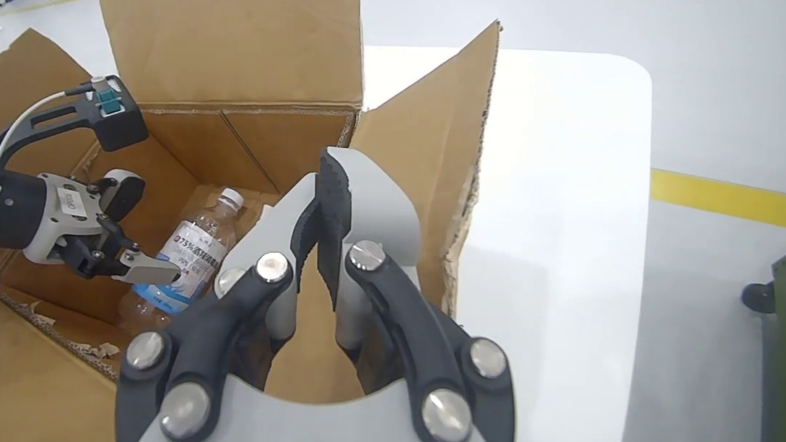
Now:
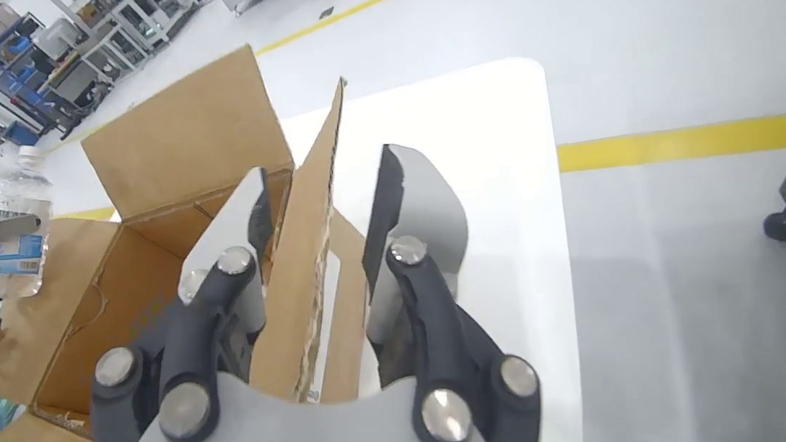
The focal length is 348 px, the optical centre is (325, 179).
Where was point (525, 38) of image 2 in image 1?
[576, 37]
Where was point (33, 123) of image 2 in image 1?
out of view
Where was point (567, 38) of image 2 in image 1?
[619, 52]
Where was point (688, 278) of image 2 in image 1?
[659, 317]
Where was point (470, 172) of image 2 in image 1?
[548, 168]
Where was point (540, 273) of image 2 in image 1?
[607, 297]
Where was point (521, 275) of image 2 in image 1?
[586, 293]
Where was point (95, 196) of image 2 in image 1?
hidden
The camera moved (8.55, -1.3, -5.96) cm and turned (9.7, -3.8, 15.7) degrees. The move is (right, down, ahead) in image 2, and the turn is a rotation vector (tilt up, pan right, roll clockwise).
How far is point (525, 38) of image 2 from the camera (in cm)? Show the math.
In image 1: (576, 37)
Lens distortion: too large to triangulate
Depth ≈ 134.9 cm
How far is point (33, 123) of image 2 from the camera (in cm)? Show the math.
In image 1: out of view, so can't triangulate
Depth ≈ 502.1 cm
